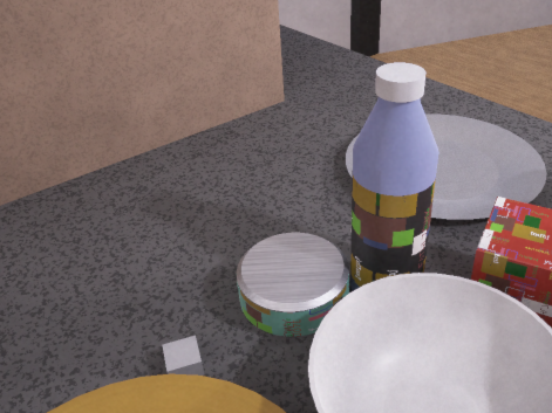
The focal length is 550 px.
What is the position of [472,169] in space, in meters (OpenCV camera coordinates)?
(0.202, -0.039, 0.555)

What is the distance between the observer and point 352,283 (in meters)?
0.432

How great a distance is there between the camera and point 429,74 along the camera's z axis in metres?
2.565

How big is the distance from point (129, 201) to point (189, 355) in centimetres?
22.2

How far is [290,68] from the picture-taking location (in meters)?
0.799

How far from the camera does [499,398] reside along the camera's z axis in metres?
0.342

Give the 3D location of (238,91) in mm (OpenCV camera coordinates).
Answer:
(-45, -139, 666)

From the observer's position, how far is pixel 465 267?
44.8cm

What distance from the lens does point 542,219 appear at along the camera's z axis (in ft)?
1.242

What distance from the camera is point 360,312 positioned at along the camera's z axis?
0.366 meters

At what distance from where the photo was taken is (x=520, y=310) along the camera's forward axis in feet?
1.120

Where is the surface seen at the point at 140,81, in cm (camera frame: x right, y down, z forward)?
(-14.3, -13.3, 58.7)

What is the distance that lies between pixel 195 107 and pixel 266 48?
0.371ft

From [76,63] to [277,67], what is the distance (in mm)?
243

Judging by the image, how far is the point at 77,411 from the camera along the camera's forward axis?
1.129 ft
